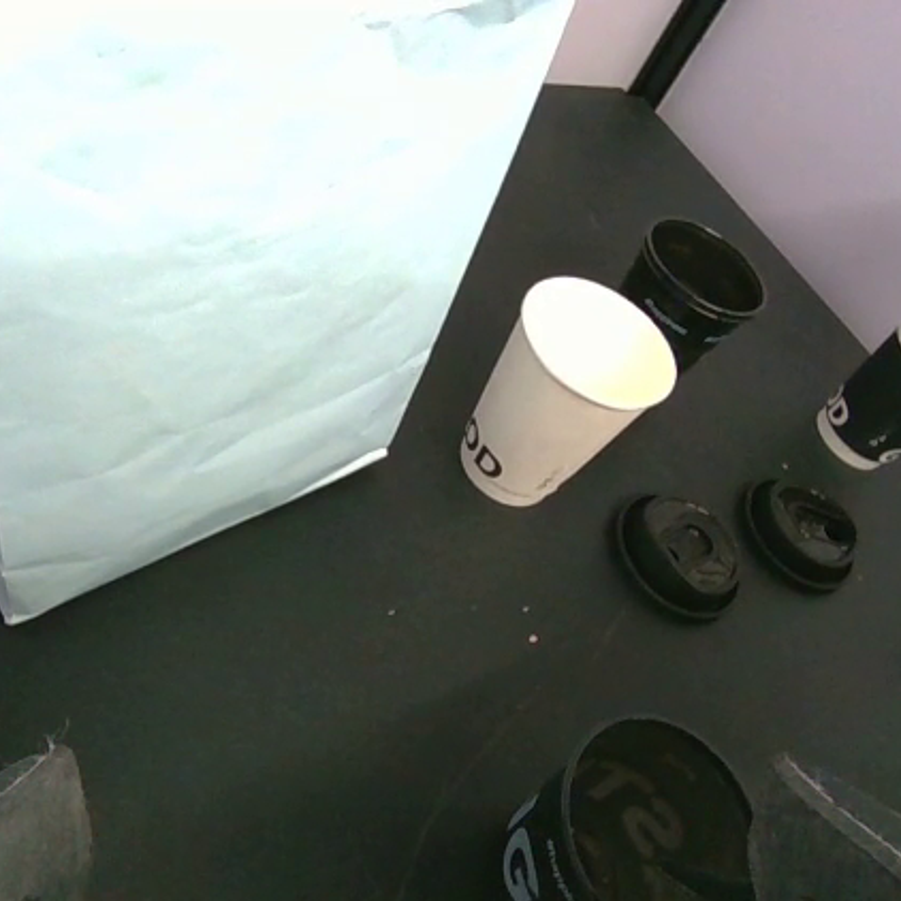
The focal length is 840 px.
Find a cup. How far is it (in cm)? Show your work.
Position in the image: (588, 361)
Opposite edges: (461, 458), (637, 310)
Size in the image = sqrt((637 - 461)^2 + (458 - 310)^2) = 230 px
True size: about 12.7 cm
Depth = focal length * true size / size in the image = 840 * 12.7 / 230 = 46.4 cm
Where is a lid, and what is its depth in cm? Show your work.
Position in the image: (677, 549)
Opposite edges: (629, 504), (728, 604)
Size in the image = sqrt((728 - 629)^2 + (604 - 504)^2) = 141 px
True size: about 8.2 cm
Depth = focal length * true size / size in the image = 840 * 8.2 / 141 = 48.9 cm
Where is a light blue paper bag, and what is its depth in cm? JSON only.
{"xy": [174, 229], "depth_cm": 22.4}
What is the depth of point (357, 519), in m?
0.447
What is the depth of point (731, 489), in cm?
57.7
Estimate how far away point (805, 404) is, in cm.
67.2
